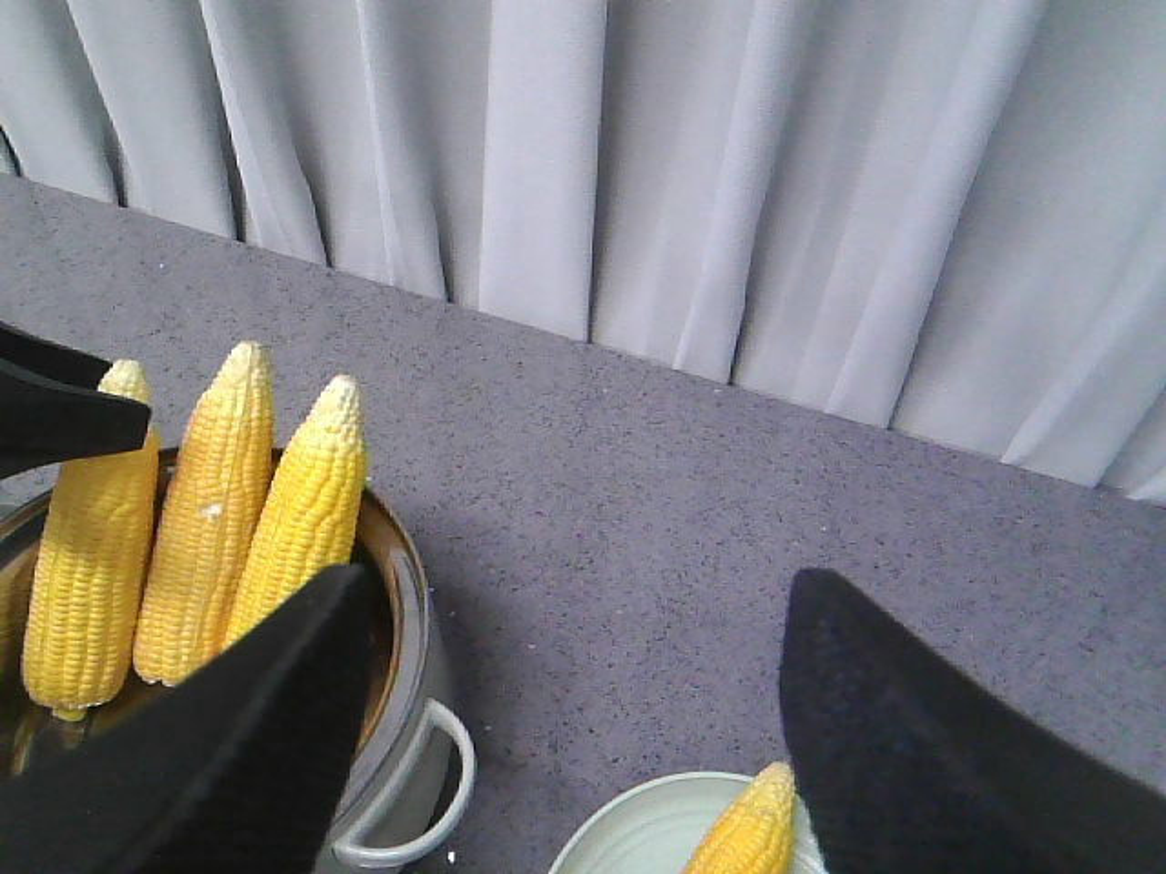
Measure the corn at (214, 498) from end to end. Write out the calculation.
Real span ≈ 17.3 cm
Opposite edges: (161, 680), (260, 346)
Span in the image = √((260 − 161)² + (680 − 346)²) = 348 px
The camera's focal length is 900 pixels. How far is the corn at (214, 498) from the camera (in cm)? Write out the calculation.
Depth = focal length × real span ÷ span in the image = 900 × 17.3 ÷ 348 = 44.7 cm
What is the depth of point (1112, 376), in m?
0.605
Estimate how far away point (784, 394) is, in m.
0.731
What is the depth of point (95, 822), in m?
0.062
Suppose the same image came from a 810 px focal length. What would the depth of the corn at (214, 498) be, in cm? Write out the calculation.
Depth = focal length × real span ÷ span in the image = 810 × 17.3 ÷ 348 = 40.3 cm
